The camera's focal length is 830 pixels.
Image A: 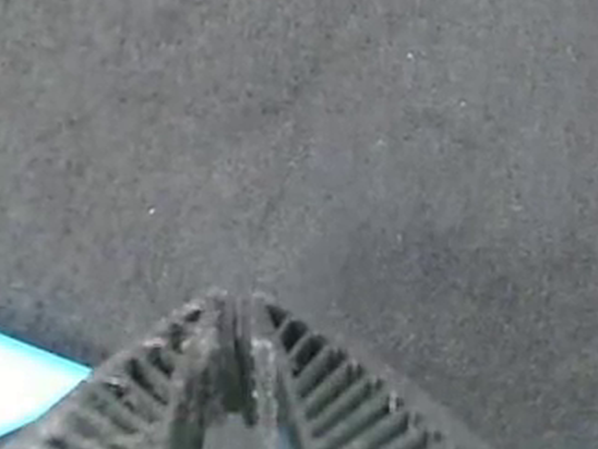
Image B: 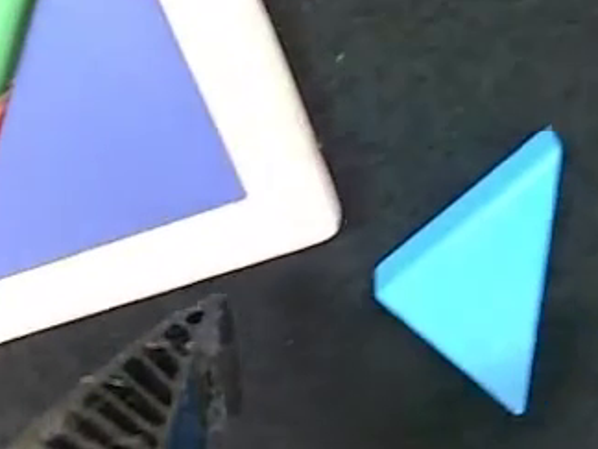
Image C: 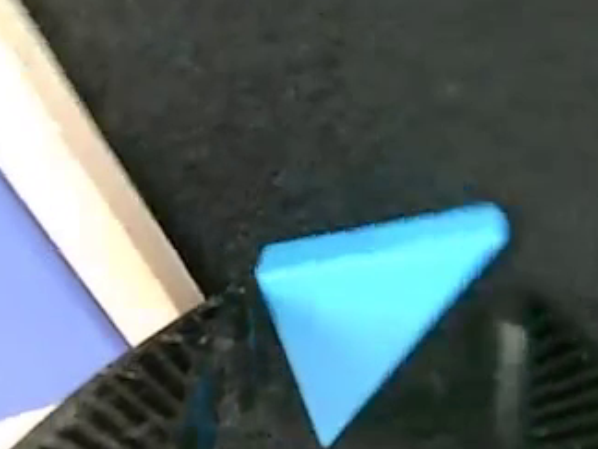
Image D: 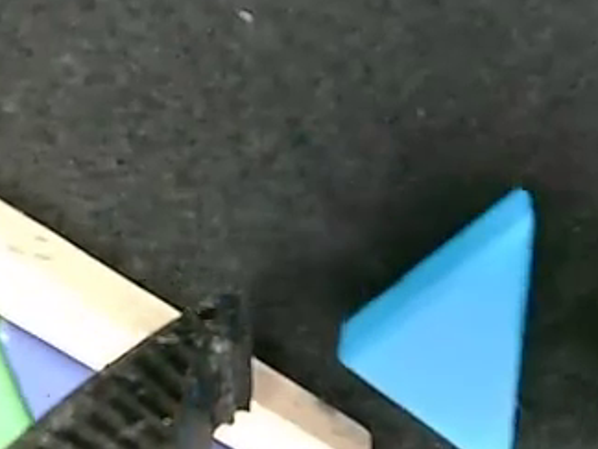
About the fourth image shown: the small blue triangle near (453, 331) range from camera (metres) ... 0.116
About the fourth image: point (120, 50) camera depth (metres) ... 0.107
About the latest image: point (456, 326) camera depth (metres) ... 0.116
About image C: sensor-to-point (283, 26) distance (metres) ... 0.110
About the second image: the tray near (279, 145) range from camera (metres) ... 0.119
